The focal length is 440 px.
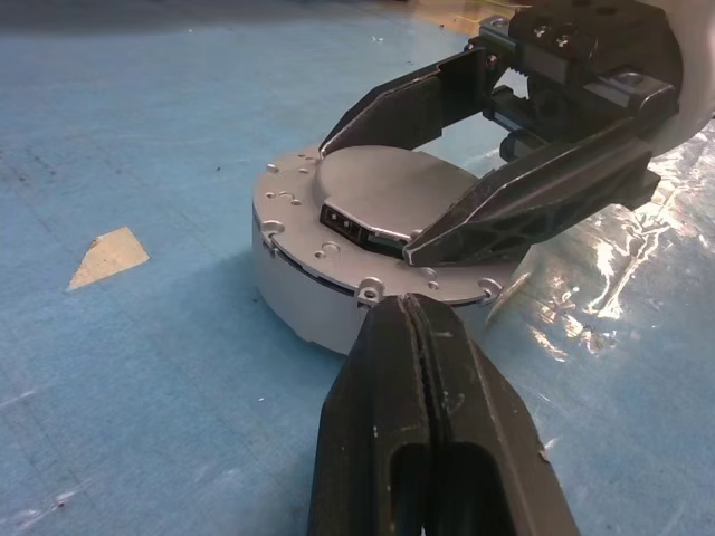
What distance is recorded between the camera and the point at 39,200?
185 mm

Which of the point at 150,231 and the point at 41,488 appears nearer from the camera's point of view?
the point at 41,488

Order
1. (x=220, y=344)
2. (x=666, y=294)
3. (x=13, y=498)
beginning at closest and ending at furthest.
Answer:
(x=13, y=498), (x=220, y=344), (x=666, y=294)

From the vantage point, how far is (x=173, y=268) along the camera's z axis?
165 mm

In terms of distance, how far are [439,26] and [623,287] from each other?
57.2cm

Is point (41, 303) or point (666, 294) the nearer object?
point (41, 303)

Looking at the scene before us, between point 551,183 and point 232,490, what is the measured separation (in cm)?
11.3

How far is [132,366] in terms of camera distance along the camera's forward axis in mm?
130

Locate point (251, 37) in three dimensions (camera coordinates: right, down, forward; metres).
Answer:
(-0.105, -0.234, 0.430)

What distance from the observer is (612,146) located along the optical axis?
0.396 ft

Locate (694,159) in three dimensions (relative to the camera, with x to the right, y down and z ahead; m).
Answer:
(0.282, -0.096, 0.363)

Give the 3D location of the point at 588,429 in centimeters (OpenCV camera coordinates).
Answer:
(7.6, 5.1, 14.3)

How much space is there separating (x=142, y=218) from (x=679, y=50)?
0.203 metres

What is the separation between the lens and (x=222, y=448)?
0.116 meters

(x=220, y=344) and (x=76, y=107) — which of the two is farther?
(x=76, y=107)

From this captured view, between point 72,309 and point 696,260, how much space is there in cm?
29.4

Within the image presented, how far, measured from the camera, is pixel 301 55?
1.342 feet

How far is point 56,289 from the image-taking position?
0.488ft

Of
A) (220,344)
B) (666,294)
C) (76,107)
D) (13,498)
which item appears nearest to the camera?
(13,498)

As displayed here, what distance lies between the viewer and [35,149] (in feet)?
0.710

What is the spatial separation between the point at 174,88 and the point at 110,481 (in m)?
0.277

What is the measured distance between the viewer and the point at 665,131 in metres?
0.143

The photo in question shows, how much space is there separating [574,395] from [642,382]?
0.033 meters
